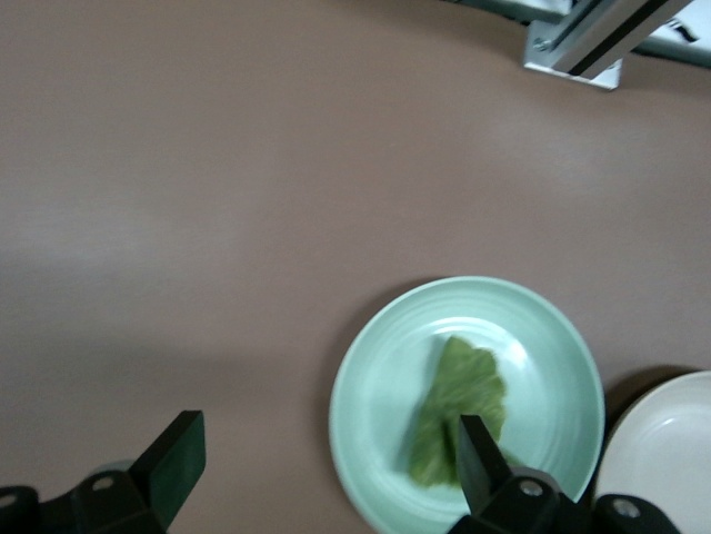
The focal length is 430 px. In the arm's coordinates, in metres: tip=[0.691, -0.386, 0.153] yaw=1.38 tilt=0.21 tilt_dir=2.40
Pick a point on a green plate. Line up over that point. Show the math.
Green plate: at (378, 389)
Going straight down, the gripper lands at: (322, 376)
Gap right in the picture ≈ 0.041 m
Gap up in the picture ≈ -0.010 m
Picture right, in the arm's axes = (cos(yaw), sin(yaw)) = (cos(1.38), sin(1.38)) = (0.190, 0.982)
Picture up, in the arm's axes = (-sin(yaw), cos(yaw)) = (-0.982, 0.190)
Move = gap right * picture right + gap up * picture up = 0.041 * (0.190, 0.982) + (-0.010) * (-0.982, 0.190) = (0.018, 0.038) m
Goal = tip + move = (0.691, -0.386) + (0.018, 0.038) = (0.709, -0.348) m
Length of the move = sqrt(0.018^2 + 0.038^2) = 0.042 m
Already lined up (within 0.02 m)? 0.042 >= 0.02, so no
